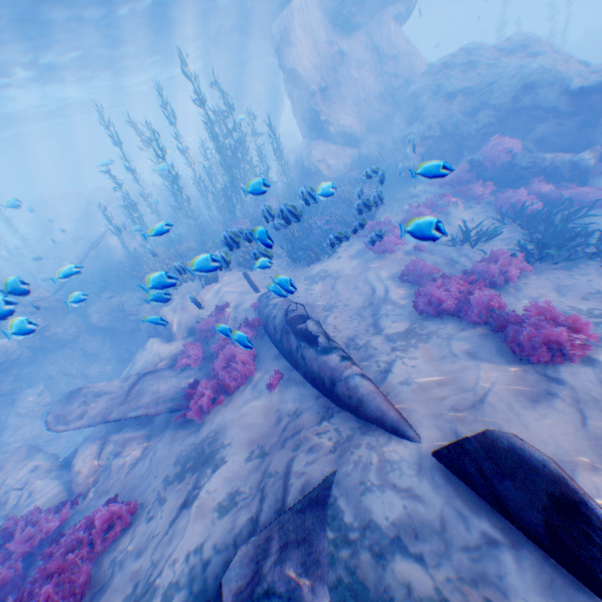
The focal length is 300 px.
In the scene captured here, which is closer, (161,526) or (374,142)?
(161,526)

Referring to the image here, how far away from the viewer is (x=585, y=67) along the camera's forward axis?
1452 cm

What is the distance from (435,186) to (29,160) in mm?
94459

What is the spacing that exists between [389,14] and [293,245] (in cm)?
1751

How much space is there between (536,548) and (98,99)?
49515 mm

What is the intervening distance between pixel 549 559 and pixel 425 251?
377 inches

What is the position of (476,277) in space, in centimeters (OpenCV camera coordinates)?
(465, -61, 797)

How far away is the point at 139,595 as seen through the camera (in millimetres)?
3727

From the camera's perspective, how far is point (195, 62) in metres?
34.2

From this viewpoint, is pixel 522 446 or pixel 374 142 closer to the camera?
pixel 522 446

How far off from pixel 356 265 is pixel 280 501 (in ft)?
29.2

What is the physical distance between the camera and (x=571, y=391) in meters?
4.19

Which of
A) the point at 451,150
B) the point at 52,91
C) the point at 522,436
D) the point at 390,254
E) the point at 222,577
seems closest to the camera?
the point at 222,577

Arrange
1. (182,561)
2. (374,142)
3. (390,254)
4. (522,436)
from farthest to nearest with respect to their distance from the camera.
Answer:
1. (374,142)
2. (390,254)
3. (182,561)
4. (522,436)

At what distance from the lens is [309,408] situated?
229 inches

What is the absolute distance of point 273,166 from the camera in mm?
33281

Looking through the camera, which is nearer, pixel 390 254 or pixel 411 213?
pixel 390 254

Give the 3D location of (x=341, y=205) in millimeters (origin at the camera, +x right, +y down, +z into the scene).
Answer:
(2169, -5060, 15953)

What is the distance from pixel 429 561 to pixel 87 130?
246 ft

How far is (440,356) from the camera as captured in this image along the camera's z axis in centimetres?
595

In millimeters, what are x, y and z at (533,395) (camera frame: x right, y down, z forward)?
(3293, 1337, 4258)

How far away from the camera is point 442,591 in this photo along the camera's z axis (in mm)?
2463

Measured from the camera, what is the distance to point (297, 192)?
55.9 ft
